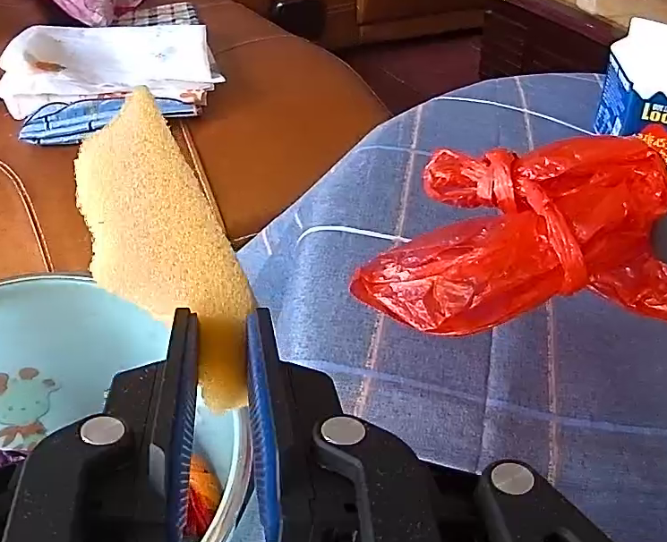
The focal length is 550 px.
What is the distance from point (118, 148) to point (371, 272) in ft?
0.356

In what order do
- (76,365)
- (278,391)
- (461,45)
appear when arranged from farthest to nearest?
1. (461,45)
2. (76,365)
3. (278,391)

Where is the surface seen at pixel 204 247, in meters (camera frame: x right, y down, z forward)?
(-0.030, -0.005, 0.128)

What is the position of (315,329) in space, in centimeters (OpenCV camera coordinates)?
(-0.8, 2.7, 25.5)

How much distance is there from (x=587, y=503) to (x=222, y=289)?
0.582 feet

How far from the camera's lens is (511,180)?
20.6 cm

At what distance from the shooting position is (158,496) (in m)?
0.071

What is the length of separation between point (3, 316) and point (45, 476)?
26.8 cm

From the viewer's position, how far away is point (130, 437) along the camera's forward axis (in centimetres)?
7.7

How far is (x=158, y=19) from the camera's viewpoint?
4.026ft

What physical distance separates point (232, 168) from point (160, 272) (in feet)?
2.276

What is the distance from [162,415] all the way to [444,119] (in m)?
0.359

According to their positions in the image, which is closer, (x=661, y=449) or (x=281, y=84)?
(x=661, y=449)

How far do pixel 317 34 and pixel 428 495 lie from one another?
1886 millimetres

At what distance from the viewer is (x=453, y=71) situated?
1.885m

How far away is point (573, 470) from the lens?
0.685 ft

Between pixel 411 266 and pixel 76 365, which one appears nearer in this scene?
pixel 411 266

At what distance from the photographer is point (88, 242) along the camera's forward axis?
27.50 inches

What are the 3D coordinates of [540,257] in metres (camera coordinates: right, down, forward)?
(0.075, -0.003, 0.190)

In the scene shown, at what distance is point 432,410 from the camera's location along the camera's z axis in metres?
0.224

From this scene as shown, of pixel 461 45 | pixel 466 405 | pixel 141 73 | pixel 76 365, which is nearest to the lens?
pixel 466 405

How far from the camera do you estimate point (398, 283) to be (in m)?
0.203
